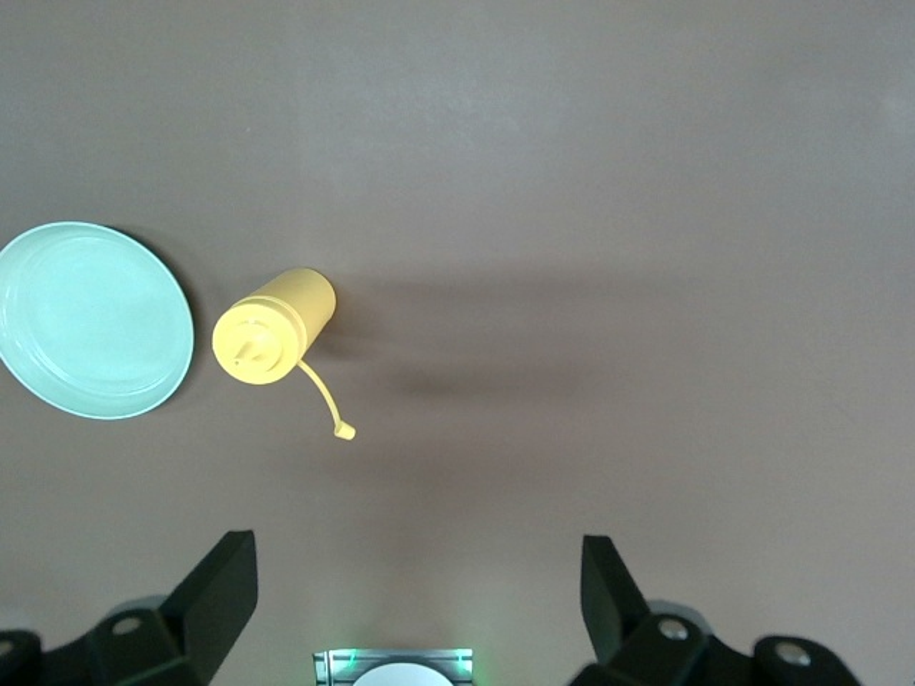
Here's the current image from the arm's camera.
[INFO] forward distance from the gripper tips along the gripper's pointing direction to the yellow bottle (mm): 231
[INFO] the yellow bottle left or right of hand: left
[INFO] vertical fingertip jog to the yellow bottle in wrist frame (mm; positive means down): -41
